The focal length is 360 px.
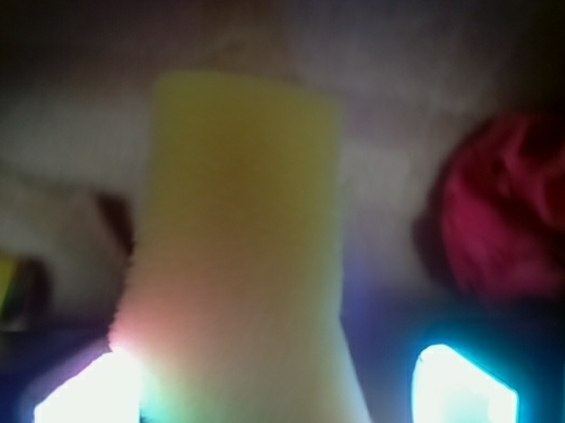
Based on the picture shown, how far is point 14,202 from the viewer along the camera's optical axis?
0.062 metres

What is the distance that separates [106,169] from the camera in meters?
0.063

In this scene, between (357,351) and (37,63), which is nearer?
(37,63)

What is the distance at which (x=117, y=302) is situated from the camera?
66mm

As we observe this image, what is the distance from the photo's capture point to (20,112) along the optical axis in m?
0.059

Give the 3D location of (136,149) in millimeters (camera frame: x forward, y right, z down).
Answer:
(63, -26, -11)

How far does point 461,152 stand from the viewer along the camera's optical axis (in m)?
0.072

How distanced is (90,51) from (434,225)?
7.3 centimetres

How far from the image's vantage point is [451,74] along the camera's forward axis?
0.066 m

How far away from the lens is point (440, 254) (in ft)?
0.258

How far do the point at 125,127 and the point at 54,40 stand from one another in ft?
0.058

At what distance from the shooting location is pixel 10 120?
5.9 cm

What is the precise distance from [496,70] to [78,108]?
7.6 centimetres

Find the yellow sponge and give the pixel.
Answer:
(244, 266)

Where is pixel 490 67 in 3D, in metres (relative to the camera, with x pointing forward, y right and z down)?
(0.066, 0.038, -0.026)
